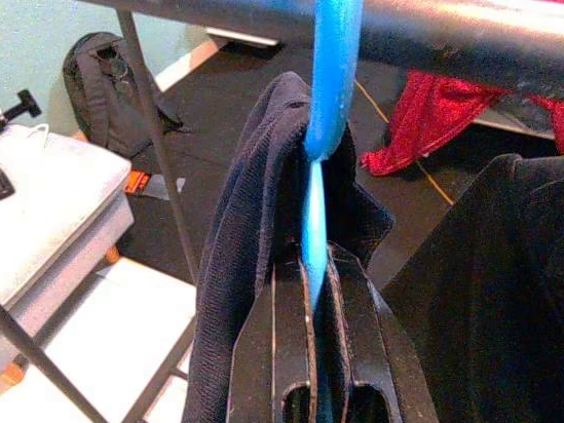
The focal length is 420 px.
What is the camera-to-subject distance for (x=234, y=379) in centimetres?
6.9

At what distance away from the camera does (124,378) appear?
98.5 centimetres

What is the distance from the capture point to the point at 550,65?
0.375 ft

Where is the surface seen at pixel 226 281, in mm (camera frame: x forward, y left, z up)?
(103, 14, -17)

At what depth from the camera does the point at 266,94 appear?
0.151 m

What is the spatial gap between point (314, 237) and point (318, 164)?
0.051ft

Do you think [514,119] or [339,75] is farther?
[514,119]

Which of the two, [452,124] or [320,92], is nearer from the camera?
[320,92]

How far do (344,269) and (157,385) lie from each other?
0.864 meters

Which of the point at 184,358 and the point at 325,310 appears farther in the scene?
the point at 184,358

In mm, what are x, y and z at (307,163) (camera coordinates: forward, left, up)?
(89, -5, 10)

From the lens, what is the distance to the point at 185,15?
0.150m

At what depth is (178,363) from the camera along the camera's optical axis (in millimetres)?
891

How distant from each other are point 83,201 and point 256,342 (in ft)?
2.977

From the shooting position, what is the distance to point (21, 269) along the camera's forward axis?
774mm

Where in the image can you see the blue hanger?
(314, 237)

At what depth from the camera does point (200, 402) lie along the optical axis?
0.324 feet
